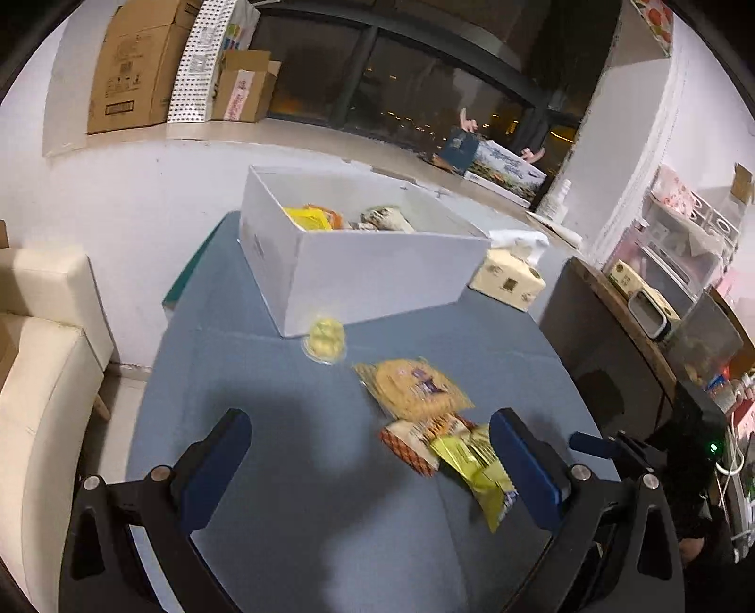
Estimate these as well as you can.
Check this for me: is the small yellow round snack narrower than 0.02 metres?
nope

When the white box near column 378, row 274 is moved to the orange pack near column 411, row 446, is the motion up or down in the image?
down

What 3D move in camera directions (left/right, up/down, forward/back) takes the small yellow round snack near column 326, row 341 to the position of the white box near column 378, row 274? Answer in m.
0.050 right; 0.067 up; 0.011 forward

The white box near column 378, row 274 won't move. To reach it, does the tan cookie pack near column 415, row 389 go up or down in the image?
up

